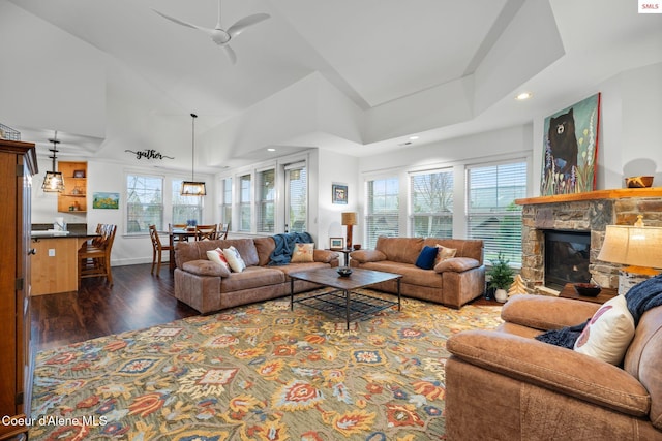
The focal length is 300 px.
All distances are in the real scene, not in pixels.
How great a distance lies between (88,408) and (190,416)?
68 cm

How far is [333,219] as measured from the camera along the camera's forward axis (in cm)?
599

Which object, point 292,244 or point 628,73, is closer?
point 628,73

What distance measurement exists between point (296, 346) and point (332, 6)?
3.70 m

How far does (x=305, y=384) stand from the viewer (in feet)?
6.98

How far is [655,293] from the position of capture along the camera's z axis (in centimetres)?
128

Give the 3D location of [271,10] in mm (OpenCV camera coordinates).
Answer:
(-755, -2664, 3795)

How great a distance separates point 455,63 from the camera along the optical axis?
399 cm

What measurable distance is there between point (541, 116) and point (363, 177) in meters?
3.30

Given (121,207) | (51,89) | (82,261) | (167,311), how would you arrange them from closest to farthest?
(167,311) → (51,89) → (82,261) → (121,207)

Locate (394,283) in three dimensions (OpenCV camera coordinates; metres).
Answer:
(0.97, 0.96, 4.57)

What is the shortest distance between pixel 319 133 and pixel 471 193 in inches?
108

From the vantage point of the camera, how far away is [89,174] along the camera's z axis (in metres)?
7.10

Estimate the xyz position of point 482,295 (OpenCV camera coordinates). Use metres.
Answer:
(2.29, 1.14, 4.52)

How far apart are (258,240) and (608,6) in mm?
4782

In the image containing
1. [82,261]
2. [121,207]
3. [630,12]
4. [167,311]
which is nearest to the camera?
[630,12]

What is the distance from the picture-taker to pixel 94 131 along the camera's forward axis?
209 inches

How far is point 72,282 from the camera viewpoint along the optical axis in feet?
16.0

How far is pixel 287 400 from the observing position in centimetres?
195

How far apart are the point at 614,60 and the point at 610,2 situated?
0.89 m

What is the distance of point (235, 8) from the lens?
3.95 meters

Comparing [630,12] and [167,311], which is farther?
[167,311]

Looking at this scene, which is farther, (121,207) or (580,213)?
(121,207)
